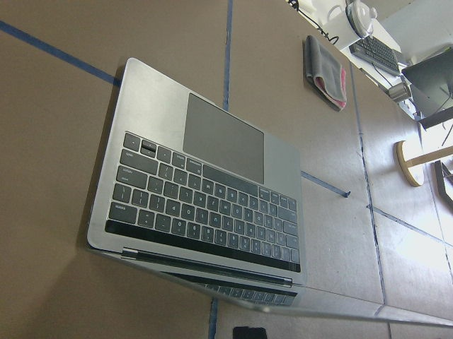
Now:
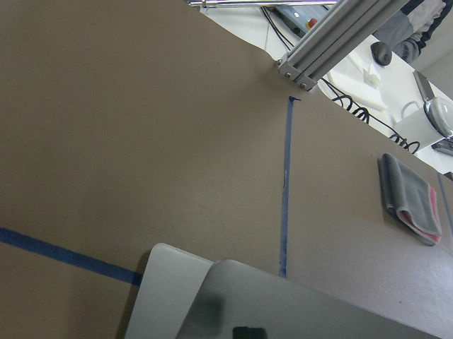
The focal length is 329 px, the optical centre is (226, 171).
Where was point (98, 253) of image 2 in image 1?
[84, 58]
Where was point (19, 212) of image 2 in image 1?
[17, 14]
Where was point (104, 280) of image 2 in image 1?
[92, 77]
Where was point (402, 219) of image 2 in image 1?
[317, 85]
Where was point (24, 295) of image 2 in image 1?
[34, 74]
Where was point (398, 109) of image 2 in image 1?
[325, 12]
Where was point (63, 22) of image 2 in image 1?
out of view
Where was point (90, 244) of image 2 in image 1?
[78, 50]
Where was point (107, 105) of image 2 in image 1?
out of view
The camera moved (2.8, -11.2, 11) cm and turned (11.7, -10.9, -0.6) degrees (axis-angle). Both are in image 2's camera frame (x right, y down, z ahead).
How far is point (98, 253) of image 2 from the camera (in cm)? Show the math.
In image 1: (84, 58)
Lens distortion: small
Without the rotation = (84, 58) rotated by (-11.7, 10.9, 0.6) degrees = (159, 133)
Parallax in y = 133 − 253 = -120 px
Pixels from centre = 133 − 171 = -38 px
Depth = (focal length × move down − pixels from centre × move ahead) / parallax = (329 × (-11.2) − (-38) × 11) / (-120) = (-3684.8 − (-418)) / (-120) = -3266.8 / (-120) = 27.2 cm
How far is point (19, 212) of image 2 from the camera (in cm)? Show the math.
In image 1: (17, 14)
Lens distortion: small
Without the rotation = (17, 14) rotated by (-11.7, 10.9, 0.6) degrees = (108, 99)
Parallax in y = 99 − 212 = -113 px
Pixels from centre = 99 − 171 = -72 px
Depth = (focal length × move down − pixels from centre × move ahead) / parallax = (329 × (-11.2) − (-72) × 11) / (-113) = (-3684.8 − (-792)) / (-113) = -2892.8 / (-113) = 25.6 cm
